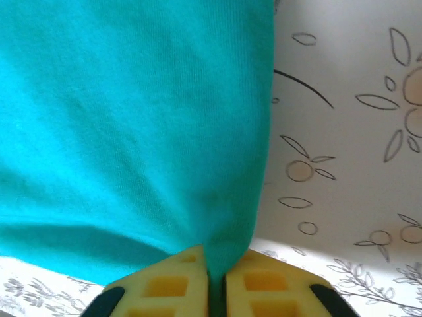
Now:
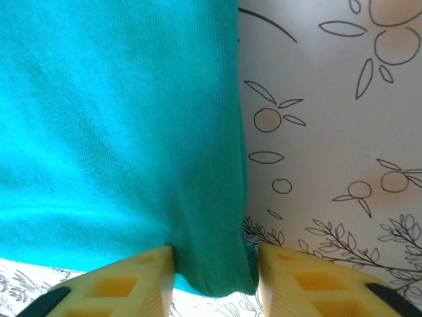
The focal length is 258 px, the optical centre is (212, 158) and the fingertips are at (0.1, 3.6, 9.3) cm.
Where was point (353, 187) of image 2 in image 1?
[375, 235]
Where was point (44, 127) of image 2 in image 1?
[81, 157]
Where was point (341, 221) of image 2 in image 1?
[361, 262]
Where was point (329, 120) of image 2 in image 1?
[357, 177]
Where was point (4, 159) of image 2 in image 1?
[36, 176]
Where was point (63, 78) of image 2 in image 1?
[102, 113]
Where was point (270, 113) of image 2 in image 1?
[302, 165]
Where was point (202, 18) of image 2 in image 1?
[246, 80]
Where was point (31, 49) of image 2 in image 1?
[73, 86]
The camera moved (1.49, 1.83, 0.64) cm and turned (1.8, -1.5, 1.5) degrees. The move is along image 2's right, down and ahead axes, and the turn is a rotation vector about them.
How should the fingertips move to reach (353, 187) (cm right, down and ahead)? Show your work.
Same point in image 1: (375, 235)
Lens distortion: small
Without the rotation = (375, 235) rotated by (-1.8, 1.5, -1.5) degrees = (388, 241)
Parallax in y = 241 − 187 = 54 px
Pixels from centre = 241 − 158 = 83 px
Depth = (focal length × move down − pixels from centre × move ahead) ÷ parallax = (258 × 1.83 − 83 × 0.64) ÷ 54 = (472.14 − 53.12) ÷ 54 = 419.02 ÷ 54 = 7.8 cm
Right of the camera = (x − centre x) × depth ÷ focal length = (353 − 212) × 7.8 ÷ 258 = 4.3 cm
Down from the camera = (y − centre y) × depth ÷ focal length = (187 − 158) × 7.8 ÷ 258 = 0.9 cm
Offset = (right, down, depth) − fingertips = (4.3, 0.9, 7.8) − (0.1, 3.6, 9.3) = (4.2, -2.7, -1.5) cm
Between the fingers? no
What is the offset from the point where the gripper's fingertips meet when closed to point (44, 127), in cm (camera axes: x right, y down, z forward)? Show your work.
Same point in image 1: (81, 157)
Lens distortion: small
Without the rotation = (81, 157) rotated by (-1.8, 1.5, -1.5) degrees = (89, 168)
Parallax in x = 89 − 44 = 45 px
Pixels from centre = 89 − 212 = -123 px
Depth = (focal length × move right − pixels from centre × move ahead) ÷ parallax = (258 × 1.49 − (-123) × 0.64) ÷ 45 = (384.42 − (-78.72)) ÷ 45 = 463.14 ÷ 45 = 10.3 cm
Right of the camera = (x − centre x) × depth ÷ focal length = (44 − 212) × 10.3 ÷ 258 = -6.7 cm
Down from the camera = (y − centre y) × depth ÷ focal length = (127 − 158) × 10.3 ÷ 258 = -1.2 cm
Offset = (right, down, depth) − fingertips = (-6.7, -1.2, 10.3) − (0.1, 3.6, 9.3) = (-6.8, -4.8, 1.0) cm
Between the fingers? no
